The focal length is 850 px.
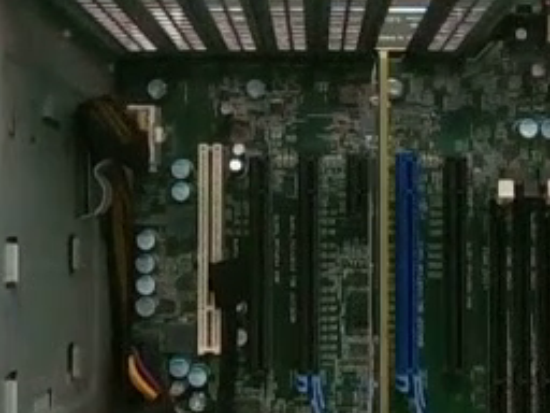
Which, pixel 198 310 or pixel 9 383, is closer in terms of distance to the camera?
pixel 9 383

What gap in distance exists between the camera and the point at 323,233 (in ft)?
1.173

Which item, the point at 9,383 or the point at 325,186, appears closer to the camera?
the point at 9,383

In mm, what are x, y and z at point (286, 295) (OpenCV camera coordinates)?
(5, 37, 357)

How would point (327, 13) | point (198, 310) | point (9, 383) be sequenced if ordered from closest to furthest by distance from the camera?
point (9, 383), point (327, 13), point (198, 310)

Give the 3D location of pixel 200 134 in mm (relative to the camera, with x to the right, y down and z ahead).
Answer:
(-31, -31, 361)

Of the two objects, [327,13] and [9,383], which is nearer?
[9,383]

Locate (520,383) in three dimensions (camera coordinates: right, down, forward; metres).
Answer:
(0.103, 0.074, 0.349)

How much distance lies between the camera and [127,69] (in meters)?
0.363

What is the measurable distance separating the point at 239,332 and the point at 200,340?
0.066 feet

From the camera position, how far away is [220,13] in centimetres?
28.9

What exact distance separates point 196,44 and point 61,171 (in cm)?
8.2

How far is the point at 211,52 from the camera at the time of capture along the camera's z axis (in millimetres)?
352

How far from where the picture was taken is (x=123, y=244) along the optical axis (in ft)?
1.146

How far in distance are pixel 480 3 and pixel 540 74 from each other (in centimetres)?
8.8

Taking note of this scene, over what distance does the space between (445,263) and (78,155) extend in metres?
0.154

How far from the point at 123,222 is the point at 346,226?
92 mm

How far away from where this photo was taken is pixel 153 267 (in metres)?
0.358

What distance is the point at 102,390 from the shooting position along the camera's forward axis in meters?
0.339

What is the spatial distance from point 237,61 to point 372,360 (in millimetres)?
138

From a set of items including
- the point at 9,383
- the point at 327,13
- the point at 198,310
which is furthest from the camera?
the point at 198,310

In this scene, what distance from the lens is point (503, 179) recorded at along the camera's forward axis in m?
0.351

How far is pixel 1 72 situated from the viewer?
0.233 m
